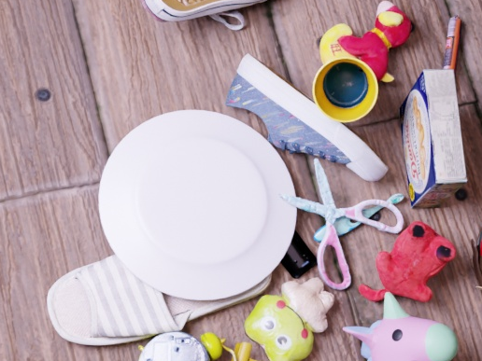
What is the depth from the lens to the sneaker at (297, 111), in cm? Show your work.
Edges: (236, 72), (379, 180)
Actual span across the view: about 23.0 cm
Apparent span = sqrt((379 - 236)^2 + (180 - 72)^2) = 179 px
Focal length: about 860 px
Depth = focal length * actual span / apparent span = 860 * 23.0 / 179 = 110.5 cm
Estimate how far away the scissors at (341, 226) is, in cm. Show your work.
Edges: (403, 196), (322, 281)
Actual span across the view: about 15.0 cm
Apparent span = sqrt((403 - 322)^2 + (281 - 196)^2) = 117 px
Depth = focal length * actual span / apparent span = 860 * 15.0 / 117 = 110.3 cm
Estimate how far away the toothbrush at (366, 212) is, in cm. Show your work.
Edges: (313, 236), (403, 199)
Actual span across the view: about 12.8 cm
Apparent span = sqrt((403 - 313)^2 + (236 - 199)^2) = 97 px
Depth = focal length * actual span / apparent span = 860 * 12.8 / 97 = 113.5 cm
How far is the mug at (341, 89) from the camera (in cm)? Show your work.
Edges: (345, 56), (345, 123)
Actual span across the view: about 8.4 cm
Apparent span = 123 - 56 = 67 px
Depth = focal length * actual span / apparent span = 860 * 8.4 / 67 = 107.8 cm
